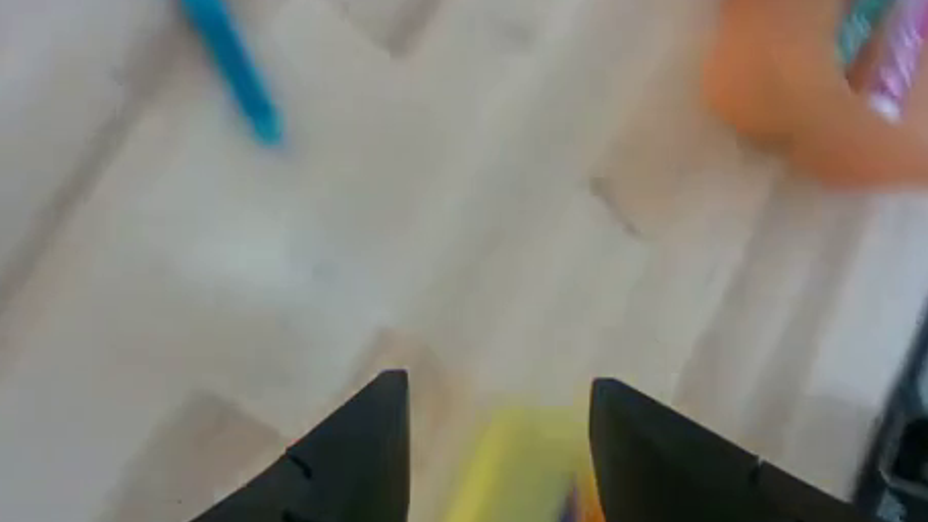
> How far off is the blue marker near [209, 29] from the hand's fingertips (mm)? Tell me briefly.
158 mm away.
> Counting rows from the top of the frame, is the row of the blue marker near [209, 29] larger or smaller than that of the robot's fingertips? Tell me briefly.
The row number is smaller for the blue marker near [209, 29].
